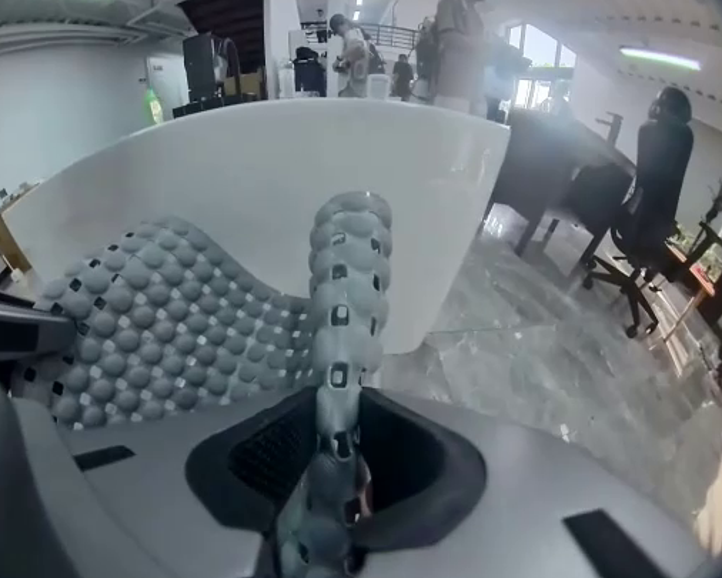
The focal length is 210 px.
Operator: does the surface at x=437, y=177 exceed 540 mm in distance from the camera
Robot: No
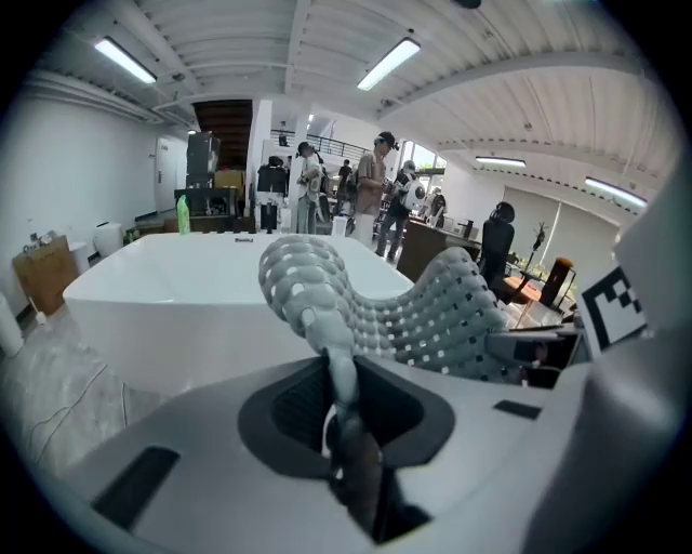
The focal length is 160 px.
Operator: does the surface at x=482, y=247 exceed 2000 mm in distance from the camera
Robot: No
